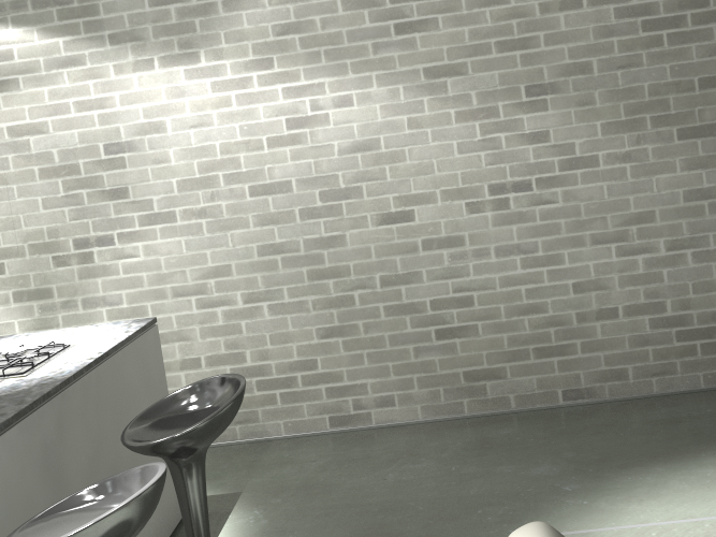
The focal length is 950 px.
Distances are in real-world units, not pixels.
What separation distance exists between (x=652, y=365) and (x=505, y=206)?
1.24 meters

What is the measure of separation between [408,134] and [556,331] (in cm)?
140

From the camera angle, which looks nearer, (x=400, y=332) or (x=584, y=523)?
(x=584, y=523)

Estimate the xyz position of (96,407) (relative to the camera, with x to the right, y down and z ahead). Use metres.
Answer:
(-1.01, 0.54, 3.77)

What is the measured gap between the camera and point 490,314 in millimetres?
5454

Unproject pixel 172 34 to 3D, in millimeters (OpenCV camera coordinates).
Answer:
(-1053, -1325, 5369)

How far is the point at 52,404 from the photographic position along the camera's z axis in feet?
11.1

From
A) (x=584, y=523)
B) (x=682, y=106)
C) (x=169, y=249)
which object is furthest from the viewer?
(x=169, y=249)

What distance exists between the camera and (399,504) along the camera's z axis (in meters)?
4.46

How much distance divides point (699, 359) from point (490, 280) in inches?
49.8

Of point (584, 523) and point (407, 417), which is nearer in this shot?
point (584, 523)

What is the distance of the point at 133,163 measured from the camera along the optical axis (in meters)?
5.51

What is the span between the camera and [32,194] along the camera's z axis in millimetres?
5591

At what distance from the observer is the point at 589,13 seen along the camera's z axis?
5.14 meters

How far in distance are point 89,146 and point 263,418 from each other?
1.87 meters

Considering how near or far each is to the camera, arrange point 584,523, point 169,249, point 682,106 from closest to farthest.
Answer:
point 584,523, point 682,106, point 169,249

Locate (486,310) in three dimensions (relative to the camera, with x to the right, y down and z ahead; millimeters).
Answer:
(738, 241, 5453)

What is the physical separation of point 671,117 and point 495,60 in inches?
40.3

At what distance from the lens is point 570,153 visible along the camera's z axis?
527 centimetres

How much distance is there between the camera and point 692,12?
5087 mm

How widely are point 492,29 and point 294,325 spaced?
2.03 meters

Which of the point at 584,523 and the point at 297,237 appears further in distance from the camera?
the point at 297,237

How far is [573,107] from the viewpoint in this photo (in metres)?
5.23
